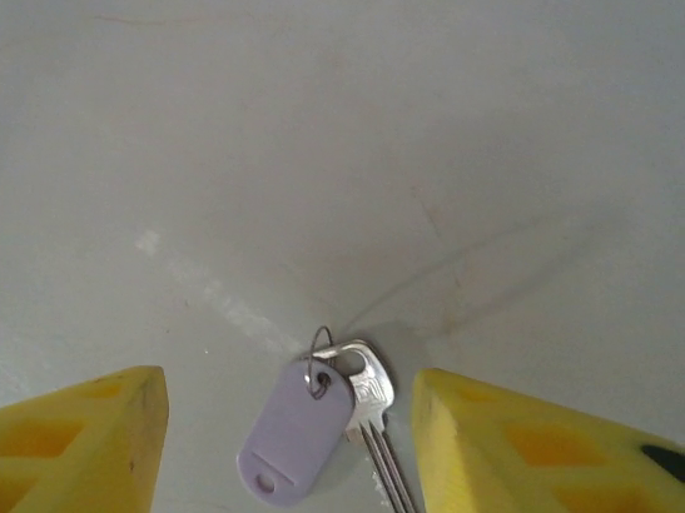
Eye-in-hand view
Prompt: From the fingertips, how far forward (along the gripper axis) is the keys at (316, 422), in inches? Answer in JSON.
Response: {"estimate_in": 1.0}

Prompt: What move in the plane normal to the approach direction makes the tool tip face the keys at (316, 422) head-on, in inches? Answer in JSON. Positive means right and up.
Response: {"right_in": 0.3, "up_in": -1.5}

